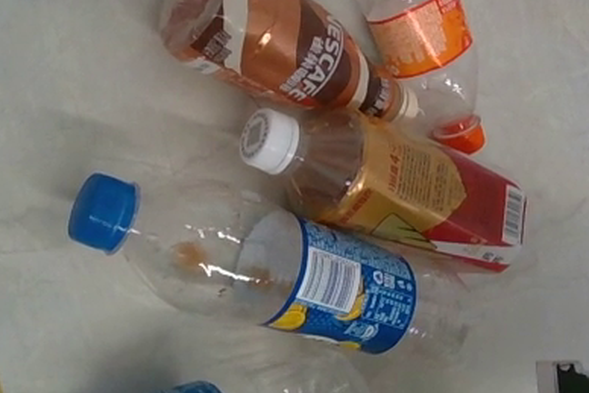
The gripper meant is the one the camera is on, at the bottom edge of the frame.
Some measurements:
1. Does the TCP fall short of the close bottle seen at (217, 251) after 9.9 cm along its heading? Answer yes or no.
Yes.
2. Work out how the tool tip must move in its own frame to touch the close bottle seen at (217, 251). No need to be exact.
Go 3 cm to the left, 9 cm down and 16 cm forward.
